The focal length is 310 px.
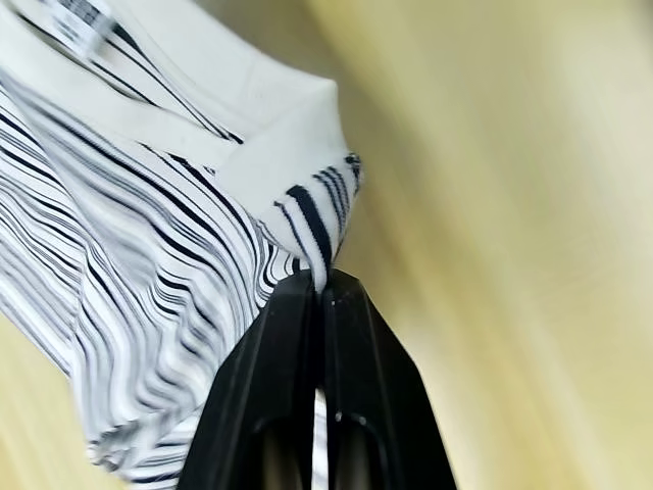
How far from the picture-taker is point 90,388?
193mm

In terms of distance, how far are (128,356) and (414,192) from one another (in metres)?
0.183

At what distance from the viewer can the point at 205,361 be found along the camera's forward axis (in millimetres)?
157

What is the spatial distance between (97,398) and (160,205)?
13.3cm

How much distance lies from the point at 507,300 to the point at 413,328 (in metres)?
0.045

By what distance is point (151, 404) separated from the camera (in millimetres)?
173

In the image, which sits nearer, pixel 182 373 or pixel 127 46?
pixel 127 46

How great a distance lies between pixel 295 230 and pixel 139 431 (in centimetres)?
17.6

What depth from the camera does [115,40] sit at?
12.2 centimetres

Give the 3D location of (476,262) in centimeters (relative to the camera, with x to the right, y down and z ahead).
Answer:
(6.9, 0.0, 14.6)

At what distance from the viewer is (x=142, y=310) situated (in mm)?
172

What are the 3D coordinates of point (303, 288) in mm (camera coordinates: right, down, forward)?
(-7, 6, 75)

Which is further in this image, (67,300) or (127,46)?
(67,300)

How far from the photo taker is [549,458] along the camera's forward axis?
14.7 cm

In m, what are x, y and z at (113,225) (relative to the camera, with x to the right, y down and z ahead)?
(-0.116, -0.020, 0.166)

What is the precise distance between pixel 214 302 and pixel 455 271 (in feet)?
0.387

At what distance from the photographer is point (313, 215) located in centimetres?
7.8

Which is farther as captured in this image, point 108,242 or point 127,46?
point 108,242

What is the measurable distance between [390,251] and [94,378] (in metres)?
0.195

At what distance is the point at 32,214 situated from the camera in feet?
0.587

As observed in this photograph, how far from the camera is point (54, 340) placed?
198mm
